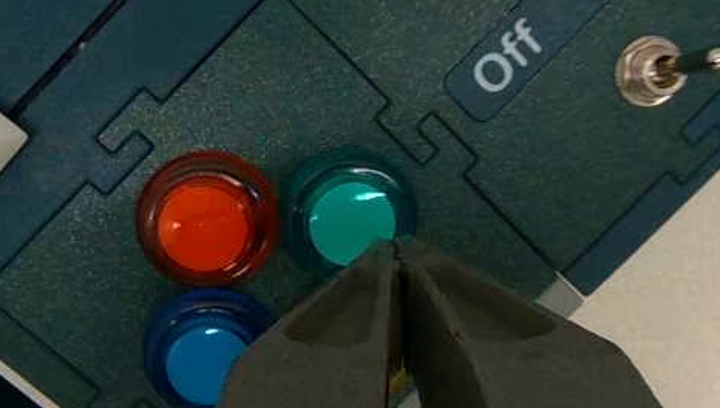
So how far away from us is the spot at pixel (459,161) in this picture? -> 16.0 cm.
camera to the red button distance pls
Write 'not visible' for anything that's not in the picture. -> 14.9 cm.
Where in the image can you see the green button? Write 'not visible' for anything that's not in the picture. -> (351,220)
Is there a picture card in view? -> No.
